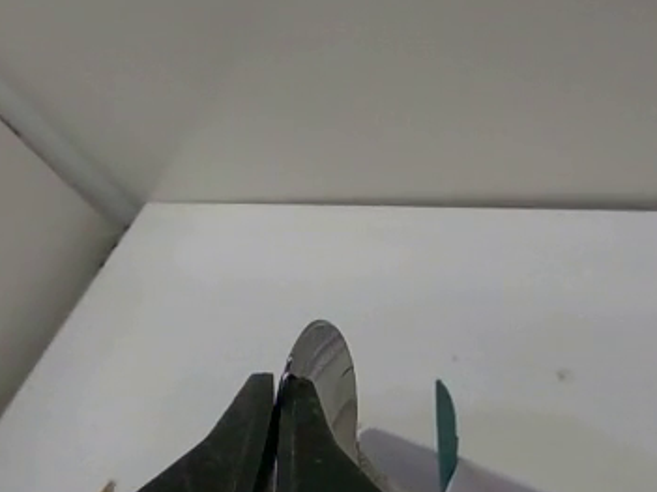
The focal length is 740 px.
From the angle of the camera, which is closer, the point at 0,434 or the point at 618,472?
the point at 618,472

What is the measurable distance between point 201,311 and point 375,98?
11.21 inches

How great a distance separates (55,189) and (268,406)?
83.6 centimetres

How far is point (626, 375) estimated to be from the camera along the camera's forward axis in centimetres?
47.0

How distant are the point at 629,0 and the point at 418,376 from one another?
28.5cm

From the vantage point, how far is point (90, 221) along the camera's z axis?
36.54 inches

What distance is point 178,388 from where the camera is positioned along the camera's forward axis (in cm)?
67.0

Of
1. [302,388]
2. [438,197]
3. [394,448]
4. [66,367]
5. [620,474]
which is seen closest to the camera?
[302,388]

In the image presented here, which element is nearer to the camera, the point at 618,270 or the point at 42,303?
the point at 618,270

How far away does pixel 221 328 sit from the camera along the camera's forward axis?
0.693 m

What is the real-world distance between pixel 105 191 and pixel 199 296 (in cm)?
26.3

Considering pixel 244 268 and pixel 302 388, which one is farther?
pixel 244 268

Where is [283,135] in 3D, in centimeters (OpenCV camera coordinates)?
(-4.1, -9.9, 67.2)

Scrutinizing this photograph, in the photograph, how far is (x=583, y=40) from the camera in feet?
1.470

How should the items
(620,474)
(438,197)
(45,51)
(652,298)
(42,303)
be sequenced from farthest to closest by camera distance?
1. (42,303)
2. (45,51)
3. (438,197)
4. (652,298)
5. (620,474)

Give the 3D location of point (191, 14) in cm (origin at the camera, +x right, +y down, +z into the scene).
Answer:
(-10.7, -18.0, 58.4)

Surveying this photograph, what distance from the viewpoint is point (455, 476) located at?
1.166ft

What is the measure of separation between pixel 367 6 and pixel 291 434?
1.428 feet

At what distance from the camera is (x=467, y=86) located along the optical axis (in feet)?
1.714

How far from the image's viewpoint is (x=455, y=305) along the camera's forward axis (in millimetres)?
576

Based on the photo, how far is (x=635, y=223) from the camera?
0.545 metres

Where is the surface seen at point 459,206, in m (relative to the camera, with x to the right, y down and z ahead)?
(0.113, -0.033, 0.645)

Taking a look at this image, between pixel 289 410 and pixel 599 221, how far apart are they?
0.492 meters
